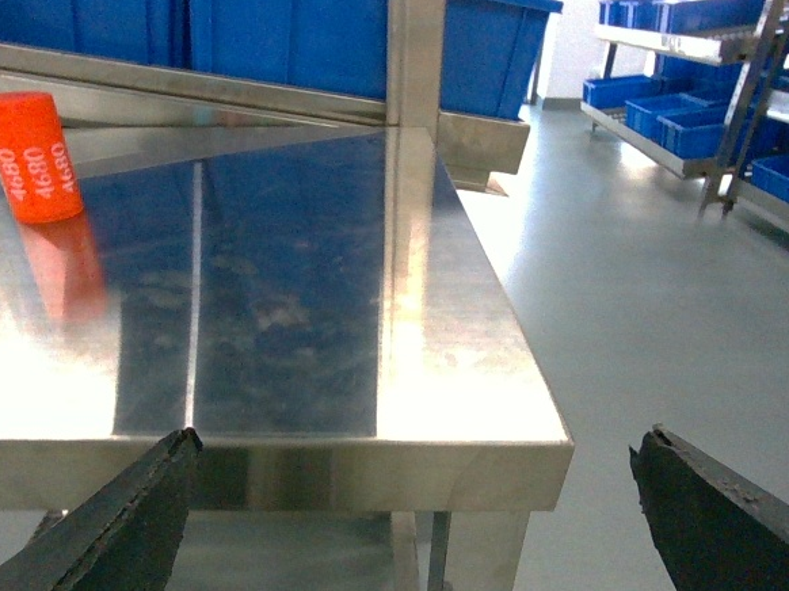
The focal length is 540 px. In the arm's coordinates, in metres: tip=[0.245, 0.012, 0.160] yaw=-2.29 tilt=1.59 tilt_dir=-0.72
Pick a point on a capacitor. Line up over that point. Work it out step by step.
Capacitor: at (31, 156)
Spot straight below the gripper: below the picture
Error right in the picture ≈ -0.241 m
Error up in the picture ≈ 0.294 m
Picture right, in the arm's axes = (cos(yaw), sin(yaw)) = (cos(-2.29), sin(-2.29)) = (-0.659, -0.752)
Picture up, in the arm's axes = (-sin(yaw), cos(yaw)) = (0.752, -0.659)
Move = error right × picture right + error up × picture up = -0.241 × (-0.659, -0.752) + 0.294 × (0.752, -0.659) = (0.380, -0.013) m
Target = tip + move = (0.245, 0.012) + (0.380, -0.013) = (0.625, -0.001) m
Length of the move = √(0.380² + (-0.013)²) = 0.380 m
Lined up already (within 0.02 m)? 0.380 ≥ 0.02, so no
